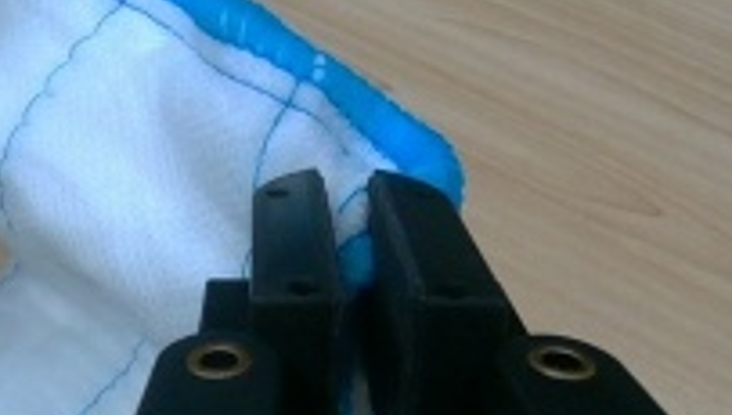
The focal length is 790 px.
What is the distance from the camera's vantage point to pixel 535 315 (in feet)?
0.747

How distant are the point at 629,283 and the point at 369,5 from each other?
5.96 inches

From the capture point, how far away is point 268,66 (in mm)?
101

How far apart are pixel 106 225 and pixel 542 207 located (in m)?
0.179

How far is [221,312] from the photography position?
82mm

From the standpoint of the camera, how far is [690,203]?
26.0cm

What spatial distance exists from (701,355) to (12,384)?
183 mm

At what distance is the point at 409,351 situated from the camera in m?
0.076

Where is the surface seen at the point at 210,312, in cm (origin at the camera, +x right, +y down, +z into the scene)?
(-1.7, 1.1, 8.3)

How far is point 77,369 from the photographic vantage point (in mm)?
193

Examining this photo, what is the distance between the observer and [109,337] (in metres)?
0.198

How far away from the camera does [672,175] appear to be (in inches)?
10.52

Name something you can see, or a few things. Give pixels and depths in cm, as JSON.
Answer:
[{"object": "cloth", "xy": [99, 113], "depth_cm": 10.5}]

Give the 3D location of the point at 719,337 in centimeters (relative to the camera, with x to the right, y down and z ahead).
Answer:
(9.6, 3.6, 22.8)

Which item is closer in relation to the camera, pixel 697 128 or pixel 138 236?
pixel 138 236

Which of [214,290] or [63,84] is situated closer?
[214,290]

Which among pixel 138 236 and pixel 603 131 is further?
pixel 603 131

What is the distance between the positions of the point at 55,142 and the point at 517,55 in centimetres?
22.7
